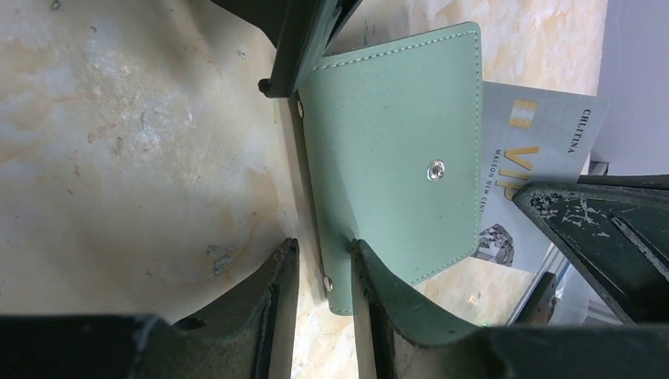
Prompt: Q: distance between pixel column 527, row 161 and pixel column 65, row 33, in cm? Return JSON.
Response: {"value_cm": 16.6}

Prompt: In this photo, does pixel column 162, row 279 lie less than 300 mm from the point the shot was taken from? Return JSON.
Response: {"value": true}

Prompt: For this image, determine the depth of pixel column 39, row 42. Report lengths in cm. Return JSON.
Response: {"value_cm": 8.5}

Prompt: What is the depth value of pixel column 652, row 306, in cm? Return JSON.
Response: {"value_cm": 16.5}

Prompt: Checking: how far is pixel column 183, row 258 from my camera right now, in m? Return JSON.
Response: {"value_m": 0.121}

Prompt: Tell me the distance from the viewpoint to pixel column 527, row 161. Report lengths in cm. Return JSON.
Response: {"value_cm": 16.9}

